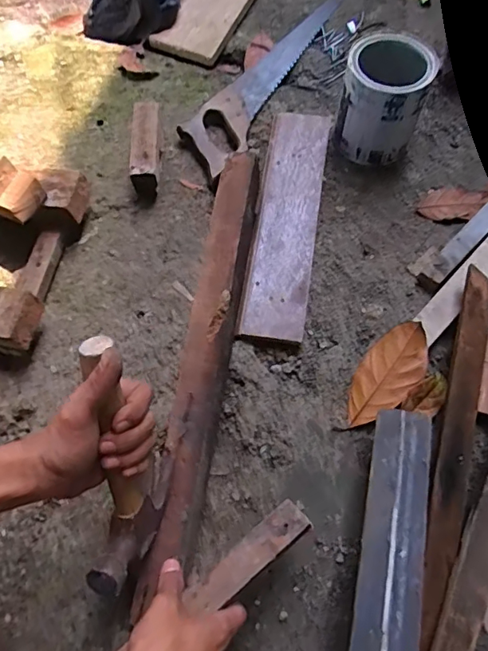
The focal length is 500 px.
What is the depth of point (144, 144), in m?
0.675
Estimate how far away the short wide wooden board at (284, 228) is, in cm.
68.4
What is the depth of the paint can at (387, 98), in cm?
67.2
